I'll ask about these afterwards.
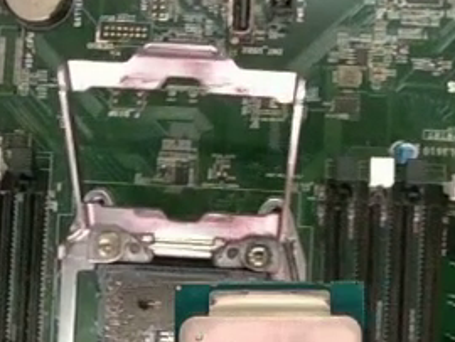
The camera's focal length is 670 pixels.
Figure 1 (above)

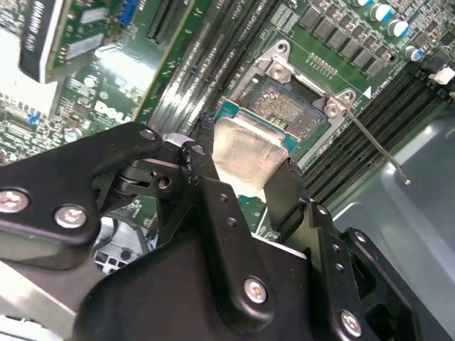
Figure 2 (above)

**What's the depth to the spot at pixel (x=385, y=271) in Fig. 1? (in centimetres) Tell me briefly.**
The depth is 20.7 centimeters.

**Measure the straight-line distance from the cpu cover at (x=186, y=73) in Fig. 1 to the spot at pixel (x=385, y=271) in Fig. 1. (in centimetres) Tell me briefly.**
Approximately 8.7 centimeters.

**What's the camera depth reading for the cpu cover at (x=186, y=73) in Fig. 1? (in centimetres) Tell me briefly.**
The camera is 20.8 centimeters from the cpu cover at (x=186, y=73) in Fig. 1.

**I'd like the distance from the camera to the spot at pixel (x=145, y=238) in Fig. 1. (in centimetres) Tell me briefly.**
Roughly 20.7 centimeters from the viewpoint.

